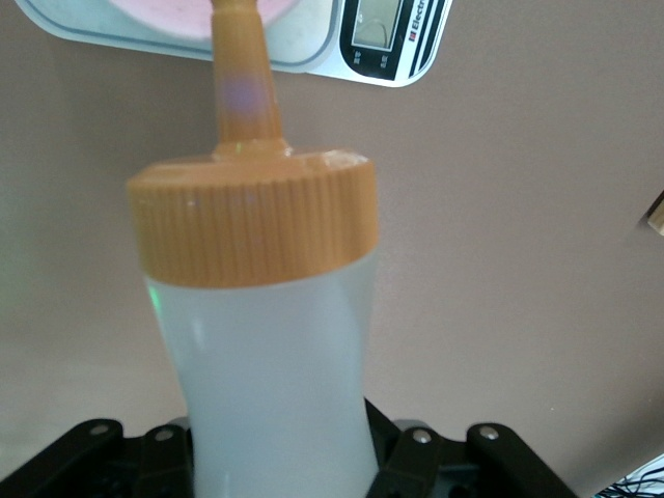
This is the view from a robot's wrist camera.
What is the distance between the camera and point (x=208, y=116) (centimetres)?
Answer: Depth: 25.1 centimetres.
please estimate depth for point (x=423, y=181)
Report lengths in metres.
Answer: Around 0.283 metres.
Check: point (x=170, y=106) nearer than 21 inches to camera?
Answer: Yes.
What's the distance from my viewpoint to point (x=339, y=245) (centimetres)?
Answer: The camera is 26.9 centimetres from point (x=339, y=245).
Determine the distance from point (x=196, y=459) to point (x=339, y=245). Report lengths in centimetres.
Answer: That's roughly 18.0 centimetres.
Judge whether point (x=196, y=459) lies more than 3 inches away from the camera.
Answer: Yes.
